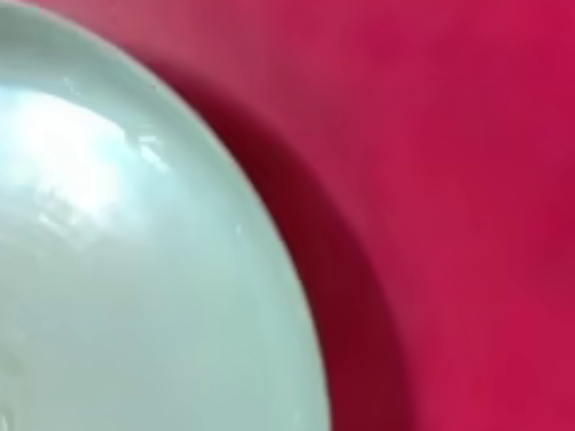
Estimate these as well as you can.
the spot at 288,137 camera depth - 6.8 in.
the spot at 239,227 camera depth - 6.6 in.
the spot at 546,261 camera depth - 6.2 in.
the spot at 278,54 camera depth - 6.8 in.
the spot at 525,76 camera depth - 6.3 in.
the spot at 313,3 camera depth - 6.7 in.
